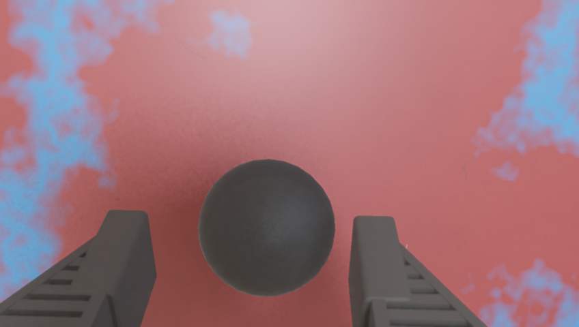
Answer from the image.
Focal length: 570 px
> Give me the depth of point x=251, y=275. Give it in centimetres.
Approximately 14.9 cm.
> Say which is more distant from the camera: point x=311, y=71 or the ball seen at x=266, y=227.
I think point x=311, y=71.
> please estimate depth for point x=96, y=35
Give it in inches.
Its depth is about 6.8 in.
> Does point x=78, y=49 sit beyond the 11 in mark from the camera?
no
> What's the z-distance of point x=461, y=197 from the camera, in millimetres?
It's about 191 mm away.
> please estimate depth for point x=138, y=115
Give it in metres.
Depth: 0.177 m.
